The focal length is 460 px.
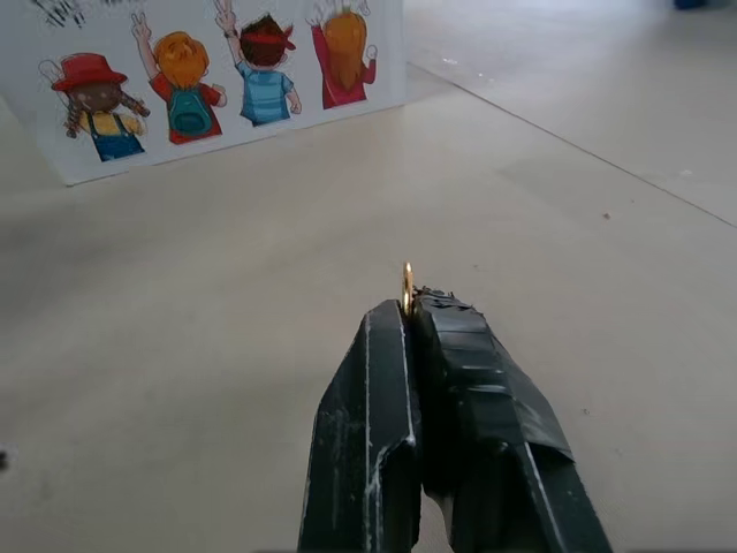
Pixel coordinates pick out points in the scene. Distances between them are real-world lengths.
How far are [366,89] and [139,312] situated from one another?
15.0cm

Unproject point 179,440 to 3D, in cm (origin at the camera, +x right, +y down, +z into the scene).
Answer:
(-4.4, 4.1, 11.4)

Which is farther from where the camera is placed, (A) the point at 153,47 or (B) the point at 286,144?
(B) the point at 286,144

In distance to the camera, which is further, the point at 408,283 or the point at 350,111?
the point at 350,111

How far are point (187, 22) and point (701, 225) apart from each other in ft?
0.689

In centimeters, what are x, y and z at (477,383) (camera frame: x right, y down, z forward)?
(1.7, 1.5, 6.3)

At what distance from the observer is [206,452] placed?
11.1cm

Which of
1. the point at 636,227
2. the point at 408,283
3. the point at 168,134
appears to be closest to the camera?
the point at 408,283

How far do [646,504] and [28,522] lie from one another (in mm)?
139

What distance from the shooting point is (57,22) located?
0.163 metres

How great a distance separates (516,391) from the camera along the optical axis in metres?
0.063

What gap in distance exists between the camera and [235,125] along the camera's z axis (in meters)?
0.212

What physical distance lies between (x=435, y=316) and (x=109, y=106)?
179 mm

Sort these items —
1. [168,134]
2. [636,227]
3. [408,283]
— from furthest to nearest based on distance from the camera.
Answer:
1. [168,134]
2. [636,227]
3. [408,283]

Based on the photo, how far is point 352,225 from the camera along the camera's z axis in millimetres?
175

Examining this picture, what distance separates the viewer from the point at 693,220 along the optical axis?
0.543 ft

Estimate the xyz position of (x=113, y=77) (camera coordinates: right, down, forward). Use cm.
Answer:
(-9.6, -8.1, 18.1)

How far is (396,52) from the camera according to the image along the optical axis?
0.217 meters

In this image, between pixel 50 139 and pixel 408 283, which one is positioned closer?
pixel 408 283

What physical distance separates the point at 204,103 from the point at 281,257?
0.088m

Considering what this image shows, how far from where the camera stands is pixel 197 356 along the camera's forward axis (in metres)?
0.134

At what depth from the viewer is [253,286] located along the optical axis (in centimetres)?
15.4

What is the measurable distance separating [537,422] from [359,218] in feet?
0.418
